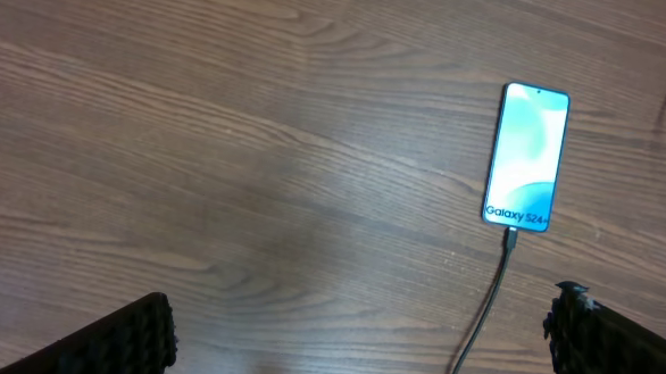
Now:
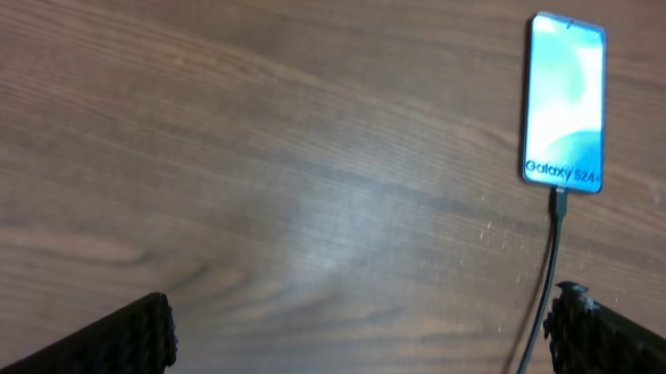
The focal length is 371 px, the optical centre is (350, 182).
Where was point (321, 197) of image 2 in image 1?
[328, 230]
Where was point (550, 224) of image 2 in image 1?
[502, 253]
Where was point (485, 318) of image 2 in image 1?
[443, 319]
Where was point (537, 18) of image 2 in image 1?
[511, 85]
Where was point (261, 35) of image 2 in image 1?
[287, 108]
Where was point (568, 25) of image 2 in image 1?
[539, 90]
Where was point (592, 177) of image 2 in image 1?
[541, 220]
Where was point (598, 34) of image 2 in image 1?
[564, 98]
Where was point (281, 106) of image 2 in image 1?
[301, 163]
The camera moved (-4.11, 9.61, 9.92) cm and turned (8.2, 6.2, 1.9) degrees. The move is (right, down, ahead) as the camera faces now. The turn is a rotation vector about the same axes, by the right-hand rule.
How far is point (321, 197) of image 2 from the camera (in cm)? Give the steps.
Match in image 1: (328, 230)
Lens distortion: small
With the camera's turn undone = (328, 230) rotated by (-8.2, -6.2, -1.9) degrees = (289, 288)
Disparity in y = 288 - 197 = 91 px
Pixels from centre = 288 - 182 = 106 px
Depth = (focal length * move down - pixels from centre * move ahead) / disparity = (371 * 9.61 - 106 * 9.92) / 91 = (3565.31 - 1051.52) / 91 = 2513.79 / 91 = 27.6 cm
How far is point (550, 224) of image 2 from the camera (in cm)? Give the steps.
Match in image 1: (502, 253)
Lens distortion: small
With the camera's turn undone = (502, 253) rotated by (-8.2, -6.2, -1.9) degrees = (465, 302)
Disparity in x = 465 - 550 = -85 px
Pixels from centre = 465 - 350 = 115 px
Depth = (focal length * move right - pixels from centre * move ahead) / disparity = (371 * (-4.11) - 115 * 9.92) / (-85) = (-1524.81 - 1140.8) / (-85) = -2665.61 / (-85) = 31.4 cm
